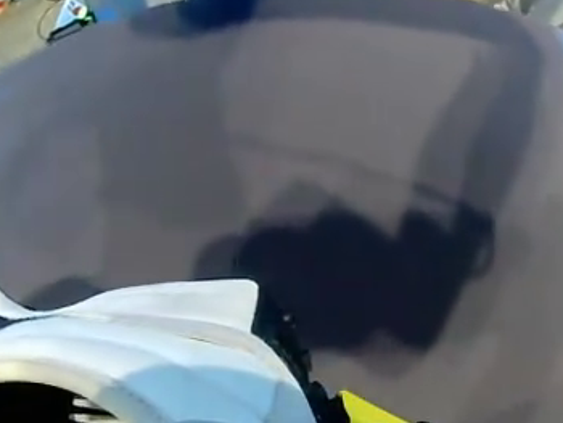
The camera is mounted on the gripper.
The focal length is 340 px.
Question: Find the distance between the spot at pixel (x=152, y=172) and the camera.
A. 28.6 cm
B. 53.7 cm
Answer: A

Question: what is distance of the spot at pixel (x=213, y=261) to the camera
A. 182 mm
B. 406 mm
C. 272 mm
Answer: C

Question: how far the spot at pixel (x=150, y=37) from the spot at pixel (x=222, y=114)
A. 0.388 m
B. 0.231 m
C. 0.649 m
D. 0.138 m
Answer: D

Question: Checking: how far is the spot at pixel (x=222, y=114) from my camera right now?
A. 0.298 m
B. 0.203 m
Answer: A

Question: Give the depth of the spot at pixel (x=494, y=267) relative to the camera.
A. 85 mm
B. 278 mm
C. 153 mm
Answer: B

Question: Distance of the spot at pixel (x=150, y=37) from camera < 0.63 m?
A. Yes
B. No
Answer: A

